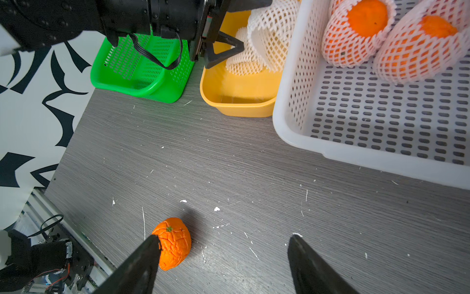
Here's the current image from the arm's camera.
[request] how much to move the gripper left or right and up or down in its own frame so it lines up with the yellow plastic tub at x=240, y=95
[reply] right 2.7cm and up 2.7cm
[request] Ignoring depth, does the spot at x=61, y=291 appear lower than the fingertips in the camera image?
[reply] yes
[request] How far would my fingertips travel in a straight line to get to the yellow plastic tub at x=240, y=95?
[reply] 29.4cm
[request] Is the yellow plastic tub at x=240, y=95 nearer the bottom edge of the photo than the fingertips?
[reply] no
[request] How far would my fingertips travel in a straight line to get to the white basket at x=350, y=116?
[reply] 26.9cm
